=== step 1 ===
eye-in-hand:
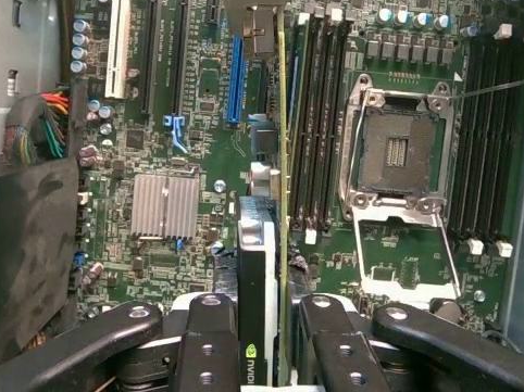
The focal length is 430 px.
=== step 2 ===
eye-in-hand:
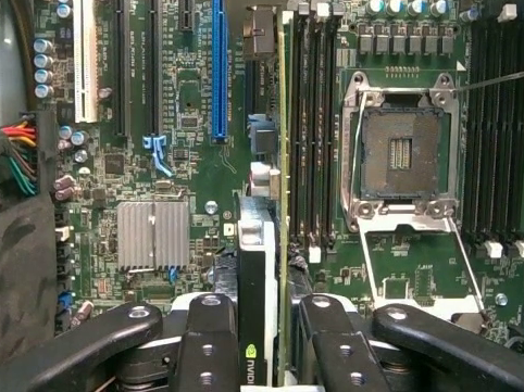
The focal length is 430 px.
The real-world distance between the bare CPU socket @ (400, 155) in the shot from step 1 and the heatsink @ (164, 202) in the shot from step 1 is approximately 16.8 cm.
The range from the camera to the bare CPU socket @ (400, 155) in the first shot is 30.0 cm.
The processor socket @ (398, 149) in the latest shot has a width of 5.0 cm.
